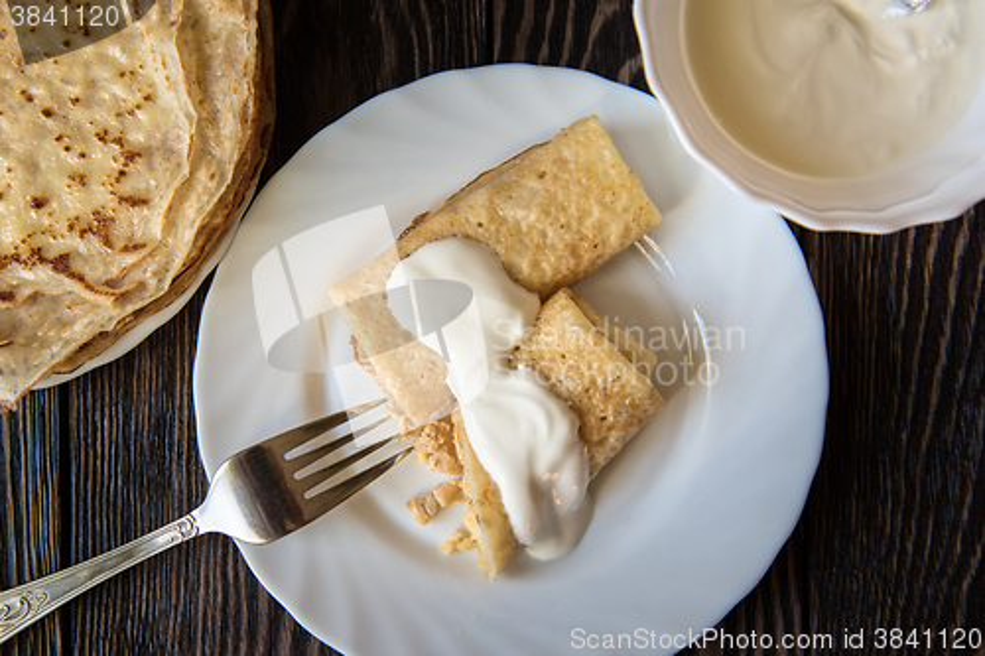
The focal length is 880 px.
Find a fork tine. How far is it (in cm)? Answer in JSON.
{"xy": [318, 428], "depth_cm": 32.2}
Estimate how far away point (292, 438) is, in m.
0.319
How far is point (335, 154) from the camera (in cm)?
32.3
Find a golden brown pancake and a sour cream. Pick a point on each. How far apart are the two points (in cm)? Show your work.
Golden brown pancake: pixel (528, 239), depth ≈ 31.6 cm
Sour cream: pixel (507, 396), depth ≈ 30.5 cm
Difference in the image plane ≈ 5.7 cm
Depth difference = 31.6 − 30.5 = 1.1 cm
Distance = √(difference in the image plane² + depth difference²) = √(5.7² + 1.1²) = 5.8 cm
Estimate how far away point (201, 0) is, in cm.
28.9
